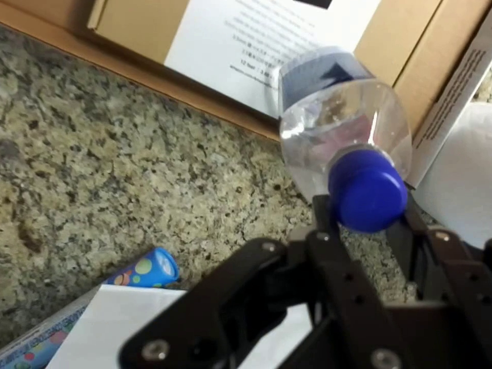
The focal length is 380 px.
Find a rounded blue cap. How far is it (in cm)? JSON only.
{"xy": [369, 189], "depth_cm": 14.5}
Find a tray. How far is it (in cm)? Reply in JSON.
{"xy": [169, 81], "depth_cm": 28.9}
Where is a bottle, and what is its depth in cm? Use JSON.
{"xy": [339, 117], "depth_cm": 18.4}
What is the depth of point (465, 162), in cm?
32.2
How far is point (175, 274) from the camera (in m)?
0.35
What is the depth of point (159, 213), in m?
0.35
